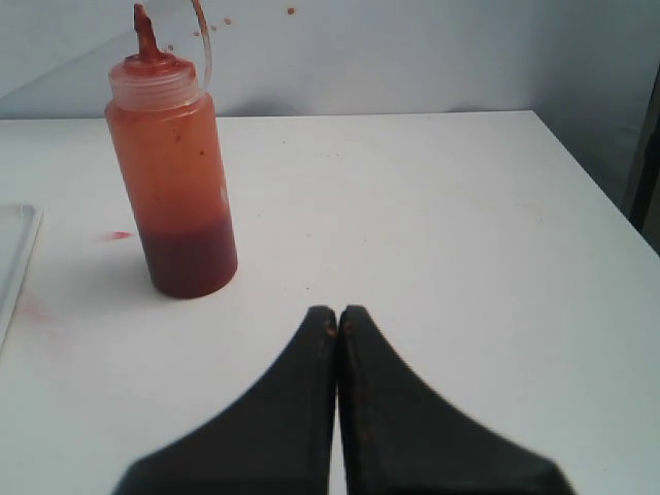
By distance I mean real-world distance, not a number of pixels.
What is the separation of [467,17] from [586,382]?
476mm

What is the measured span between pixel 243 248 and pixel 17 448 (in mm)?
218

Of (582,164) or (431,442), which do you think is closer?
(431,442)

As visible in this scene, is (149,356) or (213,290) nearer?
(149,356)

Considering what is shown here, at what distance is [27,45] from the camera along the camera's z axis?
0.661 meters

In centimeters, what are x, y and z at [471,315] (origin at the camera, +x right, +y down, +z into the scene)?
(10.6, 6.6, 37.9)

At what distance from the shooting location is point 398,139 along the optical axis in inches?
25.22

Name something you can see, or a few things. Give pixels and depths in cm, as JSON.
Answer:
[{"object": "upright bottle", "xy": [174, 170], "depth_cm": 33.8}]

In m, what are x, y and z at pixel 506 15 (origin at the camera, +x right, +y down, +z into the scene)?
(0.219, -0.260, 0.635)

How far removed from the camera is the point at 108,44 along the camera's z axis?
659mm

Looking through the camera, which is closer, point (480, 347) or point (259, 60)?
point (480, 347)

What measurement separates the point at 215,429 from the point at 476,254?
401 millimetres

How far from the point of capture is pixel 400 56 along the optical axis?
670mm

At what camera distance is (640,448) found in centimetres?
28.8

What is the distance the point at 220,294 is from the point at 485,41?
479 mm

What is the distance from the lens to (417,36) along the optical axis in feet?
2.147

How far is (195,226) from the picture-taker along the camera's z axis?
0.367 m

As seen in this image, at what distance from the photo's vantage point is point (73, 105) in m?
0.710
